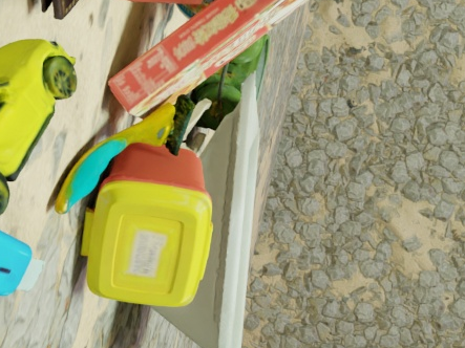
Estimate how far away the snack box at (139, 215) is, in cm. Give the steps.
Edge pixels: (147, 144), (147, 305)
Physical size parallel to the image plane ~ 10.8 cm
Size in the image = 305 - 144 = 161 px
Focal length ~ 960 px
Distance = focal length * physical size / size in the image = 960 * 10.8 / 161 = 64.4 cm
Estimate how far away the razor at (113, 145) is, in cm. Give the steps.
Edge pixels: (57, 196), (175, 113)
Physical size parallel to the image plane ~ 8.7 cm
Size in the image = sqrt((175 - 57)**2 + (196 - 113)**2) = 144 px
Distance = focal length * physical size / size in the image = 960 * 8.7 / 144 = 58.0 cm
